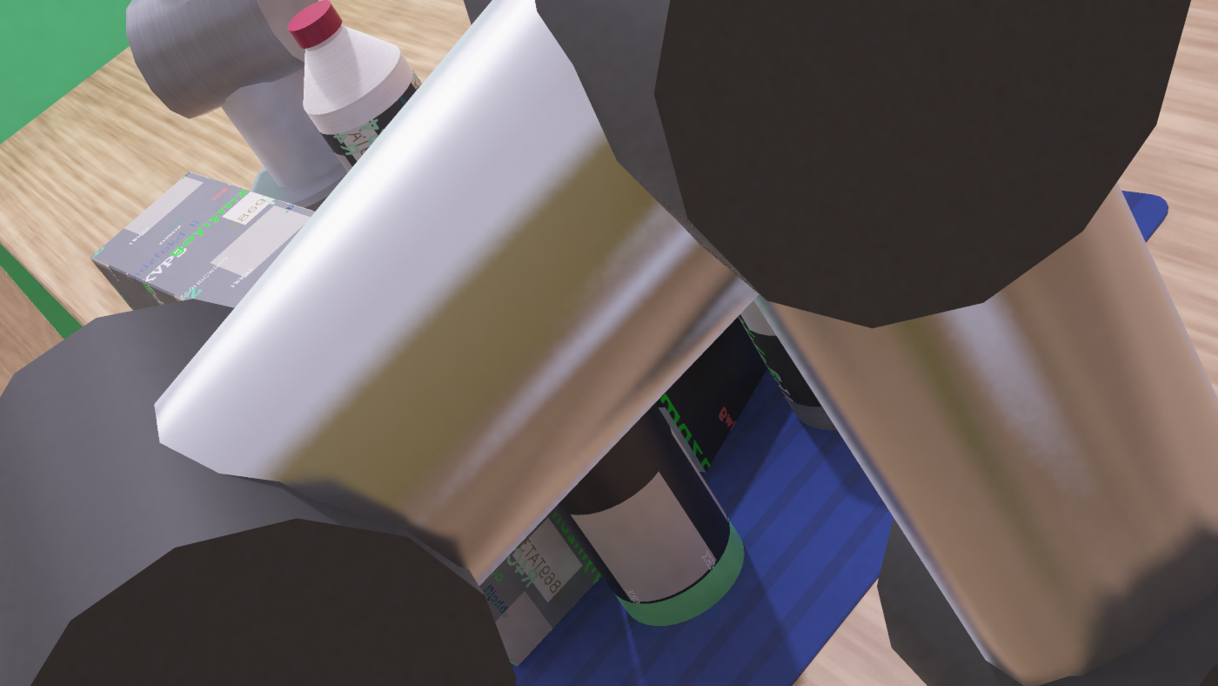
depth to the spot at (234,77): 1.137 m
the spot at (999,253) distance to camera: 0.324 m
depth reading for the spot at (314,92): 1.071 m
